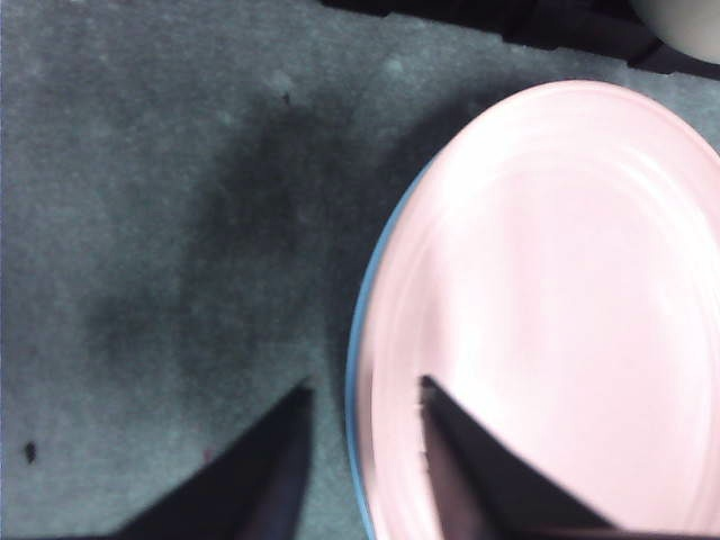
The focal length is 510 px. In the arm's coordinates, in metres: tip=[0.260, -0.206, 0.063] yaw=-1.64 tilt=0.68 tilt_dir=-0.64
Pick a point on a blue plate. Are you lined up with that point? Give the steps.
Blue plate: pixel (357, 339)
Where the gripper would land if lowered vertically: (354, 392)
Offset right in the picture: about 0.002 m
Offset up in the picture: about 0.013 m
Picture right, in the arm's axes = (cos(yaw), sin(yaw)) = (cos(-1.64), sin(-1.64)) = (-0.069, -0.998)
Picture up, in the arm's axes = (-sin(yaw), cos(yaw)) = (0.998, -0.069)
Move = offset right * picture right + offset up * picture up = 0.002 * (-0.069, -0.998) + 0.013 * (0.998, -0.069) = (0.013, -0.003) m
Target = tip + move = (0.260, -0.206) + (0.013, -0.003) = (0.273, -0.209) m
Length of the move = sqrt(0.013^2 + (-0.003)^2) = 0.013 m
Lined up (within 0.02 m)? 0.013 < 0.02, so yes
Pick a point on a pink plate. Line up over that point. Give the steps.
Pink plate: pixel (563, 305)
Where the gripper would land if lowered vertically: (354, 392)
Offset right in the picture: about 0.094 m
Offset up in the picture: about 0.030 m
Picture right, in the arm's axes = (cos(yaw), sin(yaw)) = (cos(-1.64), sin(-1.64)) = (-0.069, -0.998)
Picture up, in the arm's axes = (-sin(yaw), cos(yaw)) = (0.998, -0.069)
Move = offset right * picture right + offset up * picture up = 0.094 * (-0.069, -0.998) + 0.030 * (0.998, -0.069) = (0.023, -0.096) m
Target = tip + move = (0.260, -0.206) + (0.023, -0.096) = (0.283, -0.302) m
Length of the move = sqrt(0.023^2 + (-0.096)^2) = 0.099 m
Lined up before moving (within 0.02 m)? 0.099 >= 0.02, so no
